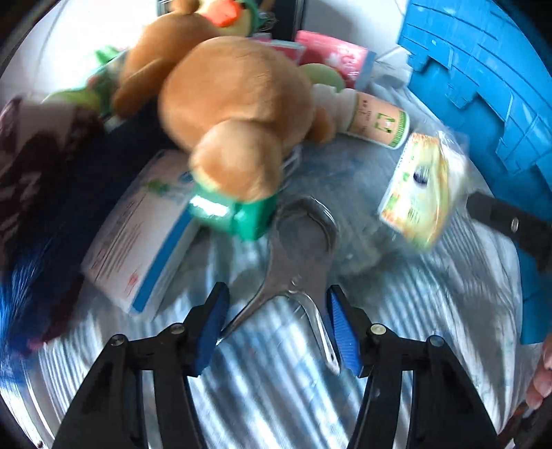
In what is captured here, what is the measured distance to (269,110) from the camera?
0.086m

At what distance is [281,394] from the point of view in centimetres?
9.1

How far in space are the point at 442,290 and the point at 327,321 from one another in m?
0.105

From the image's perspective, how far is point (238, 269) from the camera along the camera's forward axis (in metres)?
0.123

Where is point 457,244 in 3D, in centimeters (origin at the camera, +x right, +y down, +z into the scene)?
(17.1, 1.0, 14.4)

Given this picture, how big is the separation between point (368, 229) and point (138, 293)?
0.506ft

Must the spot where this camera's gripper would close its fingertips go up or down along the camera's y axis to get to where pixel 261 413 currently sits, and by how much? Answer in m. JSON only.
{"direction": "down", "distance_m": 0.063}

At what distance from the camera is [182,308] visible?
0.357ft

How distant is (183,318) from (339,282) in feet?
0.312

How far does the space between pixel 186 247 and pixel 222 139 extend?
72 millimetres

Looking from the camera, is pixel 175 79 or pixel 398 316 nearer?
pixel 175 79

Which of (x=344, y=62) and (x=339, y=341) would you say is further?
(x=344, y=62)

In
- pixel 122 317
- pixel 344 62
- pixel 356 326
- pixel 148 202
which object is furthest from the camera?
pixel 344 62

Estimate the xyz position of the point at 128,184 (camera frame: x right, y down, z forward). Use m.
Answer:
(-0.102, -0.033, 0.119)

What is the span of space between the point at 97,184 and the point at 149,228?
4.9cm

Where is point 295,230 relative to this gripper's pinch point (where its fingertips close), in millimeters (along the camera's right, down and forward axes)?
(14, -37, 9)

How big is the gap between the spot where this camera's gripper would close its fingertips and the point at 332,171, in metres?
0.103

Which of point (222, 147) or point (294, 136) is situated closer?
point (222, 147)

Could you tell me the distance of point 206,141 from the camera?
8.3 cm

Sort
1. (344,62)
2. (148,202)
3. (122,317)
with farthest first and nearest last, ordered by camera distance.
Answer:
(344,62)
(148,202)
(122,317)

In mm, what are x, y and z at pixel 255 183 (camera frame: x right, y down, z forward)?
(-8, -20, 85)

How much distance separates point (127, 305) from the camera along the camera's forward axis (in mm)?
95

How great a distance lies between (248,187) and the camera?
0.086 meters

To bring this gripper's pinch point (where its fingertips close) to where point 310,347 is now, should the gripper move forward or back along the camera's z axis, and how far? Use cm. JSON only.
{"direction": "back", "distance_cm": 2.6}

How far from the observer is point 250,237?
4.62 inches

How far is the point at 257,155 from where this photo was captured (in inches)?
3.24

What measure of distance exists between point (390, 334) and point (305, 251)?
76 millimetres
